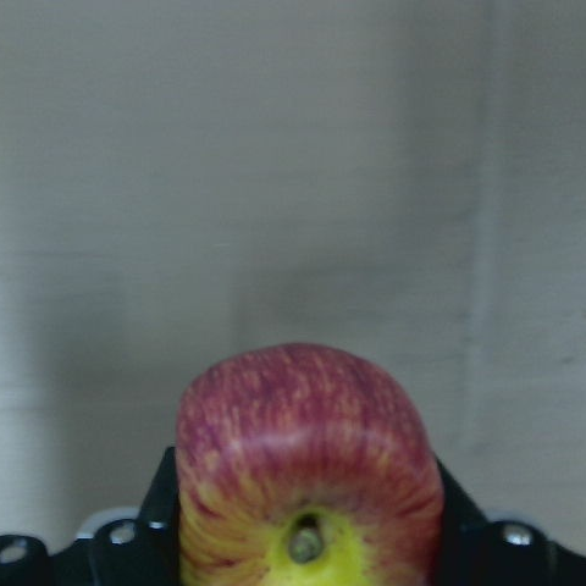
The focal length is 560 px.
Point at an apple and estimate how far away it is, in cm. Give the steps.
Pixel: (308, 476)
Edges: (176, 464), (436, 464)
Size in pixels = 436 − 176 = 260 px
True size ≈ 5.5 cm
Distance = focal length × true size ÷ size in pixels = 560 × 5.5 ÷ 260 = 11.8 cm
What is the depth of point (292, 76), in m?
0.211
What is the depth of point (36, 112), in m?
0.210
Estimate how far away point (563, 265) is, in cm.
22.6
